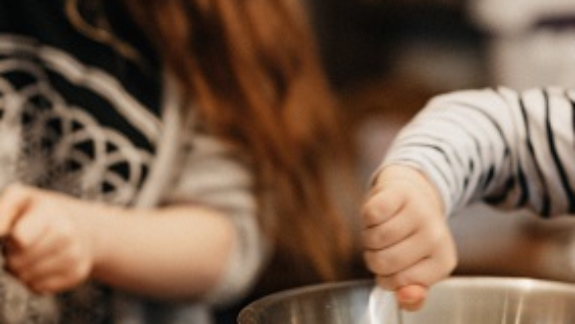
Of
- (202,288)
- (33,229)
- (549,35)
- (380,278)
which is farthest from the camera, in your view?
(549,35)

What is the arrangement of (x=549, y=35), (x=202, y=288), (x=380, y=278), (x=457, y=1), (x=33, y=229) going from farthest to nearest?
(x=457, y=1), (x=549, y=35), (x=202, y=288), (x=33, y=229), (x=380, y=278)

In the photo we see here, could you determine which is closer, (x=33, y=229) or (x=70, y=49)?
(x=33, y=229)

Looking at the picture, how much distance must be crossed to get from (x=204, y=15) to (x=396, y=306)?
0.66m

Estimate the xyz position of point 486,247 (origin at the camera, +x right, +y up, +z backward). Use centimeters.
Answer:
(35, -15, -286)

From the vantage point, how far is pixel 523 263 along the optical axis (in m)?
2.83

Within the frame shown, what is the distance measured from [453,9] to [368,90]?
0.94 feet

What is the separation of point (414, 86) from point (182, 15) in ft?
7.46

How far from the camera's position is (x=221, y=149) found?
1.75 meters

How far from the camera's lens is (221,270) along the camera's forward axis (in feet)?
5.67

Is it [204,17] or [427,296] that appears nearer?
[427,296]

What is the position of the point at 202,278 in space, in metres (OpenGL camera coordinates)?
(-0.09, -0.12, -1.72)

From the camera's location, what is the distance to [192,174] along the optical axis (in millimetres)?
1750

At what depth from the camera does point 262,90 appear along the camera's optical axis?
1776mm

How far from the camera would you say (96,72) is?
1.74 m

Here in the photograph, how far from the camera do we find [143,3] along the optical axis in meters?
1.74

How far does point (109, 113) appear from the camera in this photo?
173cm

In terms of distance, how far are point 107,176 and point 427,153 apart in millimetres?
534

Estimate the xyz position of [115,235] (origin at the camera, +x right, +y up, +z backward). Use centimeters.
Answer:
(-17, -7, -160)

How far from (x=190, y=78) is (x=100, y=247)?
249 millimetres

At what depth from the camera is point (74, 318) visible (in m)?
1.73

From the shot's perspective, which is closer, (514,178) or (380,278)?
(380,278)

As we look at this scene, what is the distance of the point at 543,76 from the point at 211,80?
140 centimetres
